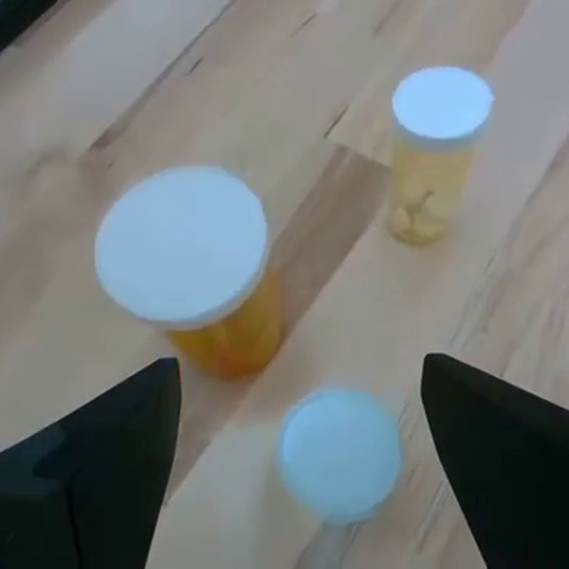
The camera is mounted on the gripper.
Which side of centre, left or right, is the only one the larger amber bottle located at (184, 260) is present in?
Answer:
Left
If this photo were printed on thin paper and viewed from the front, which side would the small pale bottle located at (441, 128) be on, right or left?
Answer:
Right
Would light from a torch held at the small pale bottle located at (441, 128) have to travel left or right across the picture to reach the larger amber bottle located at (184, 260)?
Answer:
Left
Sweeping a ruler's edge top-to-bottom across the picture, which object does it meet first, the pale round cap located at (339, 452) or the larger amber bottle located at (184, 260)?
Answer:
The larger amber bottle
